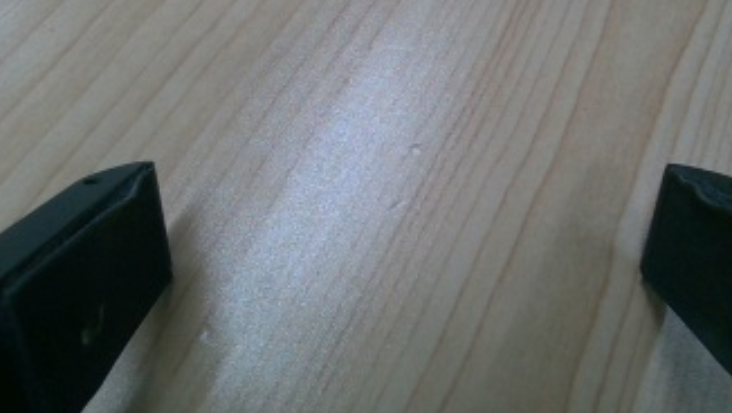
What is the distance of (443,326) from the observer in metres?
0.093

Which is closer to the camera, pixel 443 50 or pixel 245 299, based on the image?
pixel 245 299

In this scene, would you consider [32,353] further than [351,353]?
No

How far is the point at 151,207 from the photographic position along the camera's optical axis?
79 mm

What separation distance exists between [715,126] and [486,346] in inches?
2.89

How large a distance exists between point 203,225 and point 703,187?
9.0cm

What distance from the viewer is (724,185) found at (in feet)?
0.245

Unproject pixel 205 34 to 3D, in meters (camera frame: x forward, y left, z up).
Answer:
(0.117, 0.039, 0.042)

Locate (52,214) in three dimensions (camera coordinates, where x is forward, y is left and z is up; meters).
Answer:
(0.067, 0.043, -0.001)

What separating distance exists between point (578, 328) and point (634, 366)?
0.46 inches

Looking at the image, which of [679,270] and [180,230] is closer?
[679,270]

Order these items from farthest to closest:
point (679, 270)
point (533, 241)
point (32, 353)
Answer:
point (533, 241), point (679, 270), point (32, 353)

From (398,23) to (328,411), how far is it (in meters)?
0.088

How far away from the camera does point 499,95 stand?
0.111 meters

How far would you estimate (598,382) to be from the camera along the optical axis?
8.9 centimetres

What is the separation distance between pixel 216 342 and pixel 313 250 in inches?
0.97

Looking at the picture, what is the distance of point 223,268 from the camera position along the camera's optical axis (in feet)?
0.318

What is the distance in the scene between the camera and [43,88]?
0.366 ft

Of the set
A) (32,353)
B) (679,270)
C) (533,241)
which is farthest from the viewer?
(533,241)

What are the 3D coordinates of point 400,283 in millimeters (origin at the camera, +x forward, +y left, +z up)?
(96, -7, -15)

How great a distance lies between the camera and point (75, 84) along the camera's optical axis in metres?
0.112

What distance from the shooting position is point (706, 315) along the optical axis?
74 millimetres

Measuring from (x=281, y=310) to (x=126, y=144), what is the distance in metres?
0.051
